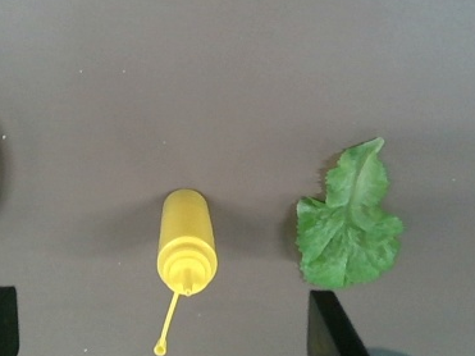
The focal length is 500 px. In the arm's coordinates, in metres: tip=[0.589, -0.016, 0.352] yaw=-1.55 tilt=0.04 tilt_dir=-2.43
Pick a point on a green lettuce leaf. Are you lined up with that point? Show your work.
Green lettuce leaf: at (350, 226)
Where the gripper would land: (178, 129)
Error right in the image ≈ 0.182 m
Error up in the image ≈ -0.107 m
Image right, in the arm's axes = (cos(yaw), sin(yaw)) = (cos(-1.55), sin(-1.55)) = (0.021, -1.000)
Image up, in the arm's axes = (-sin(yaw), cos(yaw)) = (1.000, 0.021)
Move = error right × image right + error up × image up = 0.182 × (0.021, -1.000) + (-0.107) × (1.000, 0.021) = (-0.103, -0.184) m
Target = tip + move = (0.589, -0.016) + (-0.103, -0.184) = (0.486, -0.200) m
Length of the move = √((-0.103)² + (-0.184)²) = 0.211 m
Lined up (within 0.02 m)? 0.211 ≥ 0.02, so no
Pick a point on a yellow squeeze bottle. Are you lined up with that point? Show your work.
Yellow squeeze bottle: at (186, 241)
Where the gripper would land: (178, 129)
Error right in the image ≈ 0.006 m
Error up in the image ≈ -0.069 m
Image right, in the arm's axes = (cos(yaw), sin(yaw)) = (cos(-1.55), sin(-1.55)) = (0.021, -1.000)
Image up, in the arm's axes = (-sin(yaw), cos(yaw)) = (1.000, 0.021)
Move = error right × image right + error up × image up = 0.006 × (0.021, -1.000) + (-0.069) × (1.000, 0.021) = (-0.069, -0.007) m
Target = tip + move = (0.589, -0.016) + (-0.069, -0.007) = (0.520, -0.023) m
Length of the move = √((-0.069)² + (-0.007)²) = 0.069 m
Lined up (within 0.02 m)? 0.069 ≥ 0.02, so no
